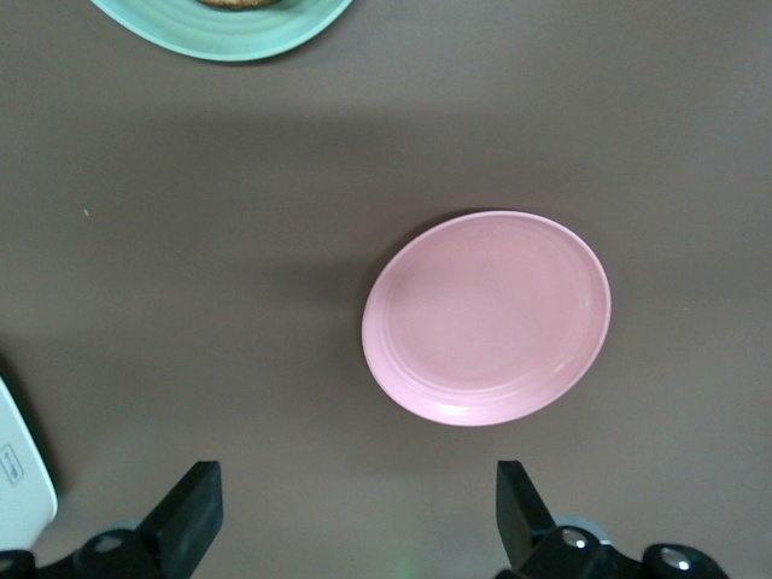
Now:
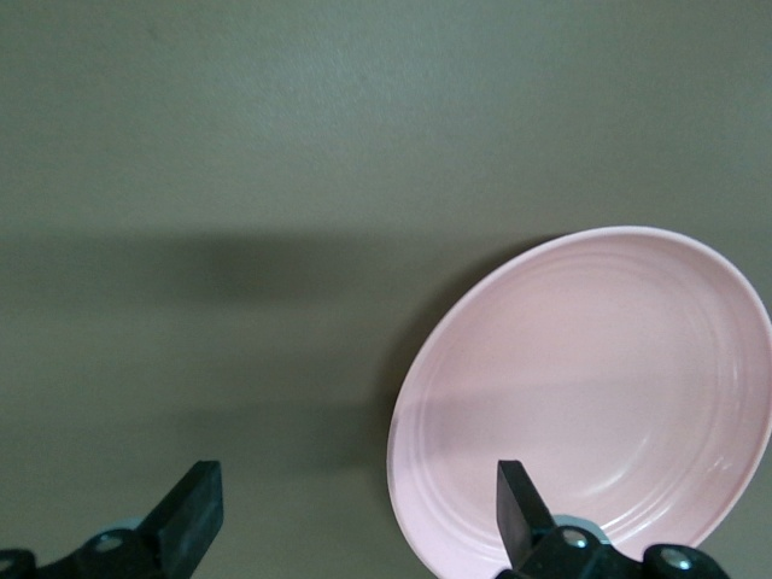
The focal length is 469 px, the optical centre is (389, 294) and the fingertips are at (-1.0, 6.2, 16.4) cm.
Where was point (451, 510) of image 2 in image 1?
[401, 361]
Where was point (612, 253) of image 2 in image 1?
[515, 225]
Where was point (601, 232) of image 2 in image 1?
[513, 213]
